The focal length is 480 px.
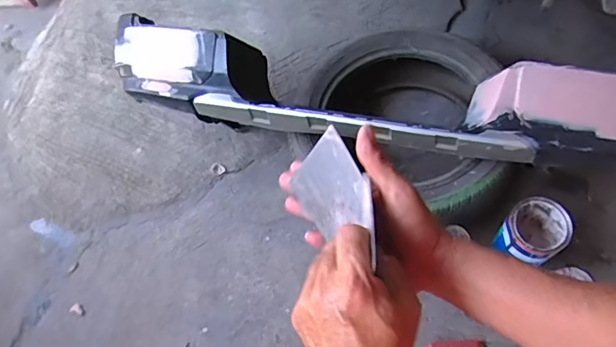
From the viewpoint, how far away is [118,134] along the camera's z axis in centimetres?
227.1

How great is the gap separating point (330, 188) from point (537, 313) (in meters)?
0.212

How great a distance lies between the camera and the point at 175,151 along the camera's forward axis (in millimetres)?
2164

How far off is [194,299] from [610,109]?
1496 millimetres

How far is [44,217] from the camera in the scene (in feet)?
7.328

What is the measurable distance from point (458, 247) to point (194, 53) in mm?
1432

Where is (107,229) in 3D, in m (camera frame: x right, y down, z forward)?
(-0.834, 0.236, 2.054)

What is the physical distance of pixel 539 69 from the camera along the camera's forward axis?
137.7cm

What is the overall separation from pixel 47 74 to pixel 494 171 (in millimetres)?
2301

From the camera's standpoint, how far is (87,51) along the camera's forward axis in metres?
2.619

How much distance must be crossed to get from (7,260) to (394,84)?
178.3 centimetres

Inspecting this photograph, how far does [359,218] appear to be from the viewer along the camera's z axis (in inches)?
17.91

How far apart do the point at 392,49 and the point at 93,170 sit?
1.408 metres

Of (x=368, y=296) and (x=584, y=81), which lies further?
(x=584, y=81)

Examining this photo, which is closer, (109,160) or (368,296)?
(368,296)

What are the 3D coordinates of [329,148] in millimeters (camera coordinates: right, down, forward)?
(20, -23, 447)

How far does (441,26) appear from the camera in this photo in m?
2.474

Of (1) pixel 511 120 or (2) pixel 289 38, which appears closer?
(1) pixel 511 120

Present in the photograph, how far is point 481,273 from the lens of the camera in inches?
15.38

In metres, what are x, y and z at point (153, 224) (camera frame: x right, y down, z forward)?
(-0.620, 0.209, 1.983)

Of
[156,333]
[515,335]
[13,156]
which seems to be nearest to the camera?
[515,335]

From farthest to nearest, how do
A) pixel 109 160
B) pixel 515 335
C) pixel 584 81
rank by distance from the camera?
pixel 109 160 > pixel 584 81 > pixel 515 335

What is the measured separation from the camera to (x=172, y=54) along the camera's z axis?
5.606ft
